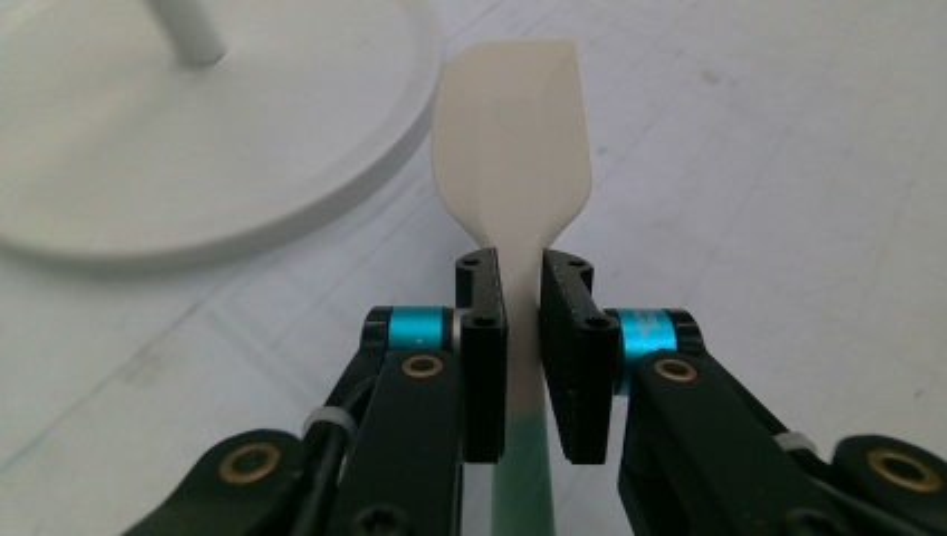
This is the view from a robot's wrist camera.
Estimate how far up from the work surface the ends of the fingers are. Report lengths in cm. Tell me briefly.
To bring its tips level with the work surface, the hand must descend 4.3 cm.
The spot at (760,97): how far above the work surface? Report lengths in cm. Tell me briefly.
Measured up from the work surface, the spot at (760,97) is at 0.0 cm.
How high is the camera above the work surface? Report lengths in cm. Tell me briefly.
The camera is 14.3 cm above the work surface.
